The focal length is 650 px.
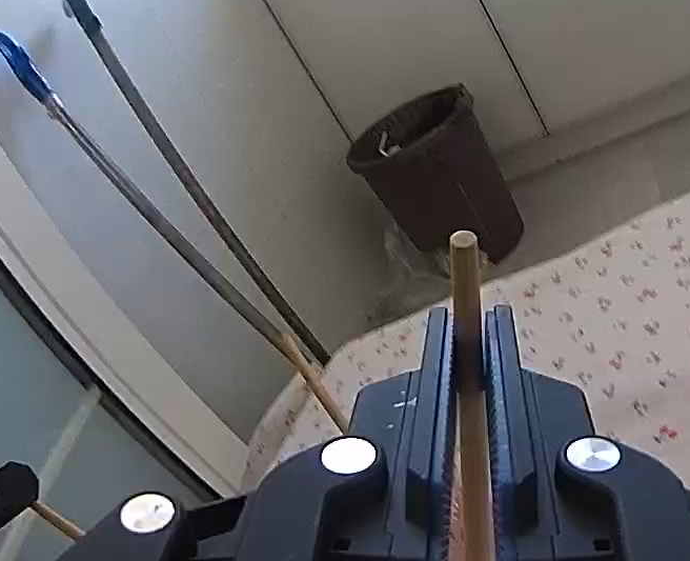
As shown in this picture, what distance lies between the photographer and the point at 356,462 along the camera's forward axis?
8.5 cm

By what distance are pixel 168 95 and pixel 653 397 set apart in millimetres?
814

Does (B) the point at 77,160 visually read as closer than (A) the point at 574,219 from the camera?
Yes

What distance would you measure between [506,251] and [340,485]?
1.151 m

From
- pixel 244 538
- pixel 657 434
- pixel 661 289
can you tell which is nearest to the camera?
pixel 244 538

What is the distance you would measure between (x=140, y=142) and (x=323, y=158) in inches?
19.19

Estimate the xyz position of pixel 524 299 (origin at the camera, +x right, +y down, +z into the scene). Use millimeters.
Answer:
(177, 21, 628)

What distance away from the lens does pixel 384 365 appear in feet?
2.274

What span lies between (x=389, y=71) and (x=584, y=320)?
2.872 feet

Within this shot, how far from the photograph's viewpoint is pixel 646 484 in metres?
0.074

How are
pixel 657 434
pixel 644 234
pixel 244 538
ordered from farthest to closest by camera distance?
pixel 644 234 → pixel 657 434 → pixel 244 538

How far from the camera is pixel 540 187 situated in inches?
51.47

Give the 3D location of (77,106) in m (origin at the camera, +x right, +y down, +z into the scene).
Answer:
(-0.365, -0.213, 0.794)

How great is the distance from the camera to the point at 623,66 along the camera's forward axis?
114.6 centimetres

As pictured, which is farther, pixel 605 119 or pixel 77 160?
pixel 605 119

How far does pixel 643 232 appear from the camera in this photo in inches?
23.39

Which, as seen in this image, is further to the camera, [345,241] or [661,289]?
[345,241]

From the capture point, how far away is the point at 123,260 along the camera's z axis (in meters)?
0.803

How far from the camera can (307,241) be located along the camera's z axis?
117.3 cm

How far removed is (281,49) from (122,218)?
0.621 m

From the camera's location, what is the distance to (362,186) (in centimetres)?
140.4

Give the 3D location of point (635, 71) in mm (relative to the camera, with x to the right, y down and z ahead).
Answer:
(572, -409, 1143)

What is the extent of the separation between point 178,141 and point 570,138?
80.4cm
